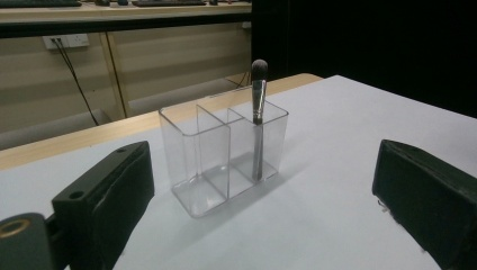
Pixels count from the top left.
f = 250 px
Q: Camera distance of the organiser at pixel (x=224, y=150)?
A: Around 22.9 cm.
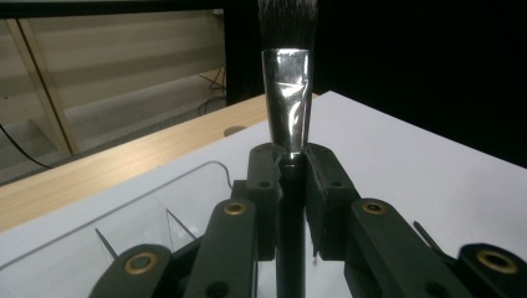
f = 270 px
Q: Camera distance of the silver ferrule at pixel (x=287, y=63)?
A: Around 8.1 cm.
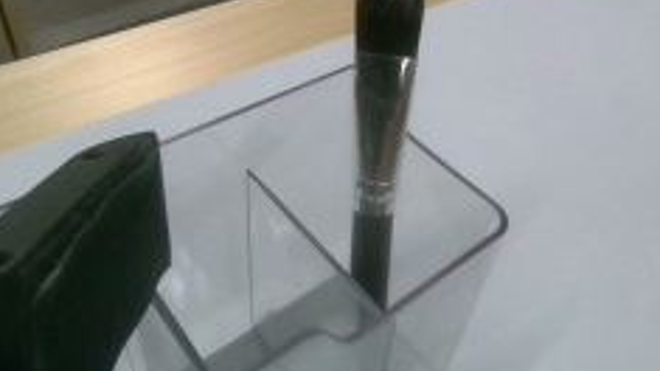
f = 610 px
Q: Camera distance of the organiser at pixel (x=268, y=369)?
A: Around 10.6 cm.
